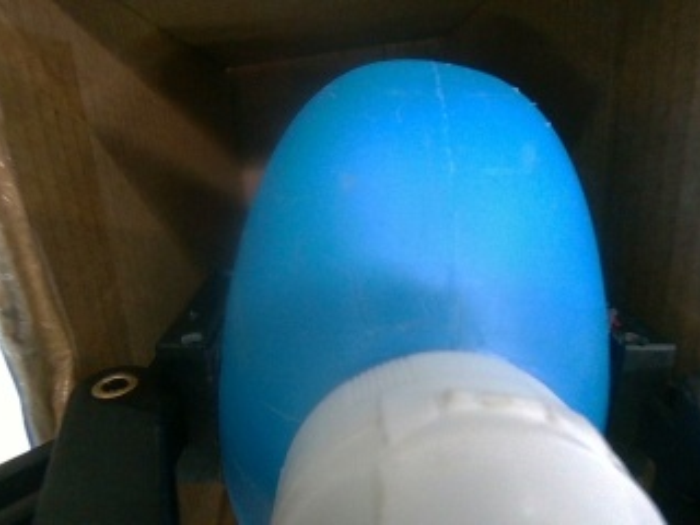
What's the camera's distance to the spot at (193, 362) in m? Answer in a sentence.
That's 0.073 meters.
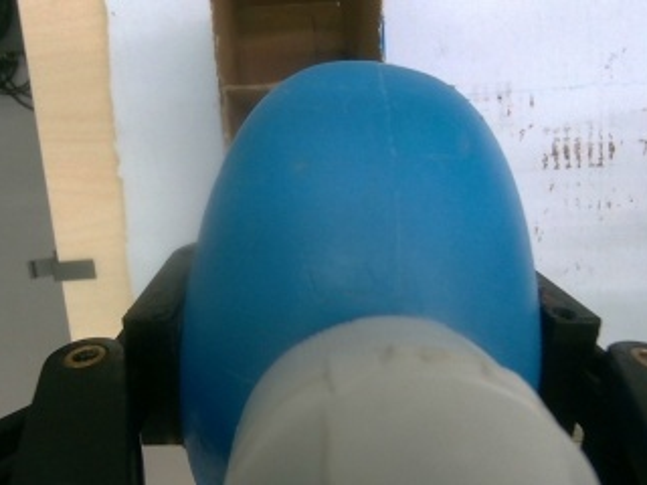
What's the camera's distance to the spot at (427, 33) in m? Answer in a sentence.
That's 0.416 meters.
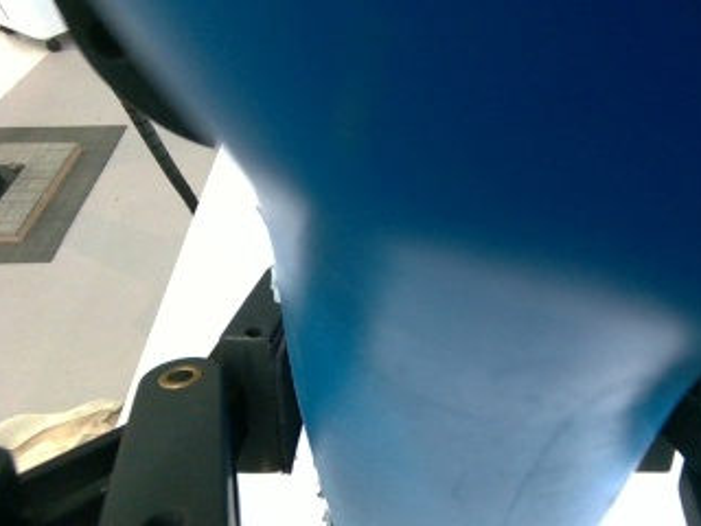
What's the camera's distance to the spot at (246, 255) in m? Answer in a sentence.
That's 0.327 meters.
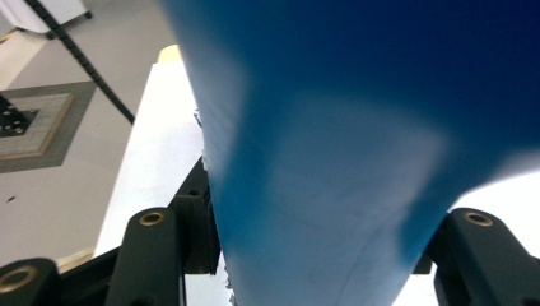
What's the camera's distance to the spot at (112, 43) in m? Answer in a sentence.
That's 1.564 meters.
